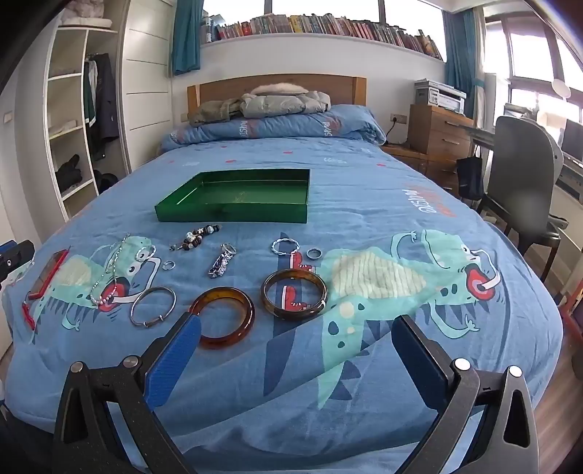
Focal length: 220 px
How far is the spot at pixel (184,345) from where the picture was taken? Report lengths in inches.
3.3
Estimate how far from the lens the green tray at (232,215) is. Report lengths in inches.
14.7
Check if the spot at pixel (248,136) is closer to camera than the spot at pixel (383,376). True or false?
False
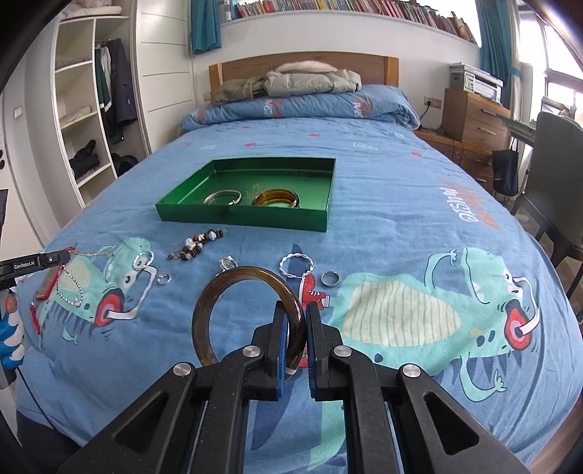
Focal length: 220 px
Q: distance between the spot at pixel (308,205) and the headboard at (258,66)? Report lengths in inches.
68.8
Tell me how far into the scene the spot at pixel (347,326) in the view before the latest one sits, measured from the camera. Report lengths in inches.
8.5
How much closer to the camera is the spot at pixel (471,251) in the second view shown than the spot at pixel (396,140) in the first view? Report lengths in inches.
60.8
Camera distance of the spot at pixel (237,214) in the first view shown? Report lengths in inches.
14.6
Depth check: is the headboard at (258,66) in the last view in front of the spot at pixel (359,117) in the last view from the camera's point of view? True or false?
False
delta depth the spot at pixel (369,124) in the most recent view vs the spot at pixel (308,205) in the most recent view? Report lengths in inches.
27.0
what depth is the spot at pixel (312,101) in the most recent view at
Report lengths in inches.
44.9
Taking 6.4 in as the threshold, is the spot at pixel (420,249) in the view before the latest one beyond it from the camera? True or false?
True
